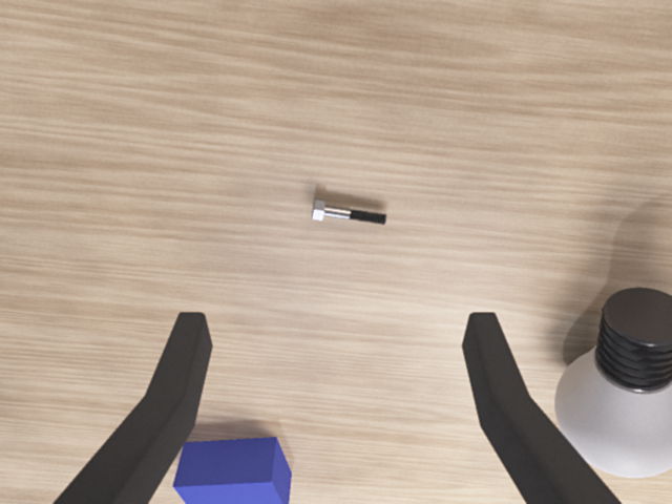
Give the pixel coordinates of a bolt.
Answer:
[345, 213]

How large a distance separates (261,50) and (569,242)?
0.120 m

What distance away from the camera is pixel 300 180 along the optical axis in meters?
0.167

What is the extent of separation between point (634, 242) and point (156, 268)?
0.561 ft

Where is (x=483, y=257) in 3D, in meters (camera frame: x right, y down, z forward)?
(0.053, 0.002, 0.186)

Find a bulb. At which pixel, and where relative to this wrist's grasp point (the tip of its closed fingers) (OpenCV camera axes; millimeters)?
(623,387), offset (98, 28, 54)

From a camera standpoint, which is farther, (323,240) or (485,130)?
(323,240)

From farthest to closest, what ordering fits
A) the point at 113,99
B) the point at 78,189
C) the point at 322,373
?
the point at 322,373, the point at 78,189, the point at 113,99

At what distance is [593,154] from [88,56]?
14.9 centimetres

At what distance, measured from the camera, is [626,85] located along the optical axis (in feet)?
0.474

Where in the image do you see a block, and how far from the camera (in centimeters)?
(233,473), 25.5 centimeters

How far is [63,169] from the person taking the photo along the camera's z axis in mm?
166

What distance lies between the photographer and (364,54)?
0.461ft

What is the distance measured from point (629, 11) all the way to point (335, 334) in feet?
0.481

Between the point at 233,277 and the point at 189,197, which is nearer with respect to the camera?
the point at 189,197

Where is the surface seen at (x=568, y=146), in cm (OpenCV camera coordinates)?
(7.0, -3.2, 15.7)

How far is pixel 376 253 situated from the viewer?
0.610 ft

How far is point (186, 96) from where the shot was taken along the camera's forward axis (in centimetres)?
14.9

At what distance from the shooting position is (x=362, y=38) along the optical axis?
0.452 feet

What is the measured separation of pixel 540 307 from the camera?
0.661 feet
